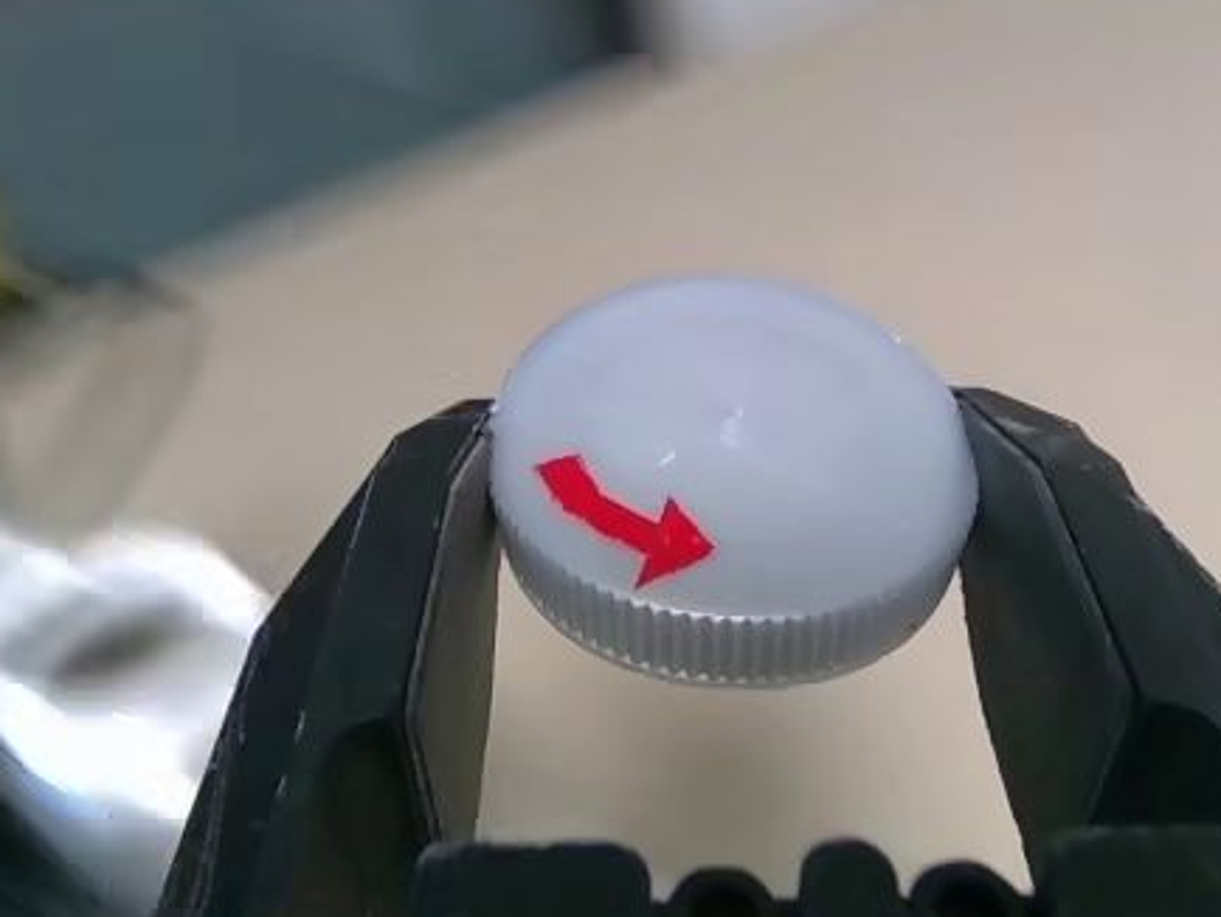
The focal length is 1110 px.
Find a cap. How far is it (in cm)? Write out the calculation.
Pixel: (732, 476)
Endpoints: (490, 483), (977, 483)
Span in pixels = 977 - 490 = 487 px
Real span ≈ 5.2 cm
Depth = focal length * real span / span in pixels = 1110 * 5.2 / 487 = 11.9 cm
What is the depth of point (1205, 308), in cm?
51.3
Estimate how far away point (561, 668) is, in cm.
40.2
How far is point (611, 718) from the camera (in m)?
0.38
